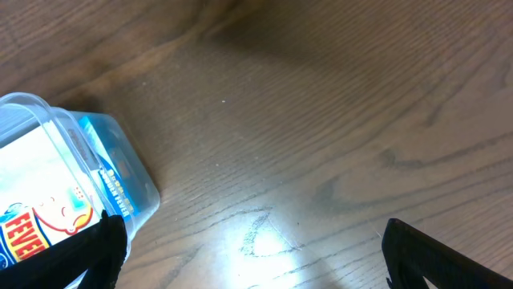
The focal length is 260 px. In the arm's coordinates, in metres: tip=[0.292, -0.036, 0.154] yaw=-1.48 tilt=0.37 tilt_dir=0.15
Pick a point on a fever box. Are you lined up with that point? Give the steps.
Fever box: pixel (48, 217)
Where the gripper would land: (258, 168)
Offset right in the picture ≈ -0.192 m
Offset up in the picture ≈ -0.042 m
Picture right, in the arm's axes = (cos(yaw), sin(yaw)) = (cos(-1.48), sin(-1.48)) = (0.091, -0.996)
Picture up, in the arm's axes = (-sin(yaw), cos(yaw)) = (0.996, 0.091)
Move = offset right × picture right + offset up × picture up = -0.192 × (0.091, -0.996) + (-0.042) × (0.996, 0.091) = (-0.059, 0.187) m
Goal = tip + move = (0.292, -0.036) + (-0.059, 0.187) = (0.233, 0.151) m
Distance to move = √((-0.059)² + 0.187²) = 0.196 m
Lined up (within 0.02 m)? 0.196 ≥ 0.02, so no
